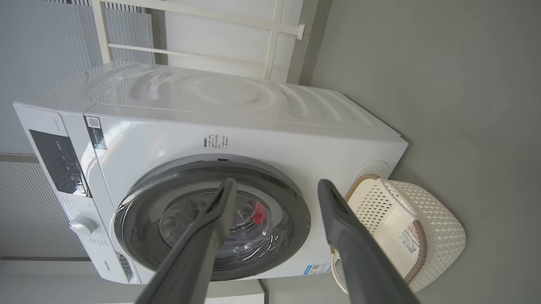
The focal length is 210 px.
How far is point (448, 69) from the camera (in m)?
0.43
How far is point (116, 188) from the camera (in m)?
0.44
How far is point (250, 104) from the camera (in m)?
0.51
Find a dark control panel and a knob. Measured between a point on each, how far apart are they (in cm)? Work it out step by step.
Dark control panel: pixel (59, 164), depth ≈ 39.6 cm
Knob: pixel (82, 224), depth ≈ 46.5 cm
Offset in the image plane ≈ 14.5 cm
Depth offset = 46.5 − 39.6 = 6.9 cm
Total distance = √(offset in the image plane² + depth offset²) = √(14.5² + 6.9²) = 16.1 cm
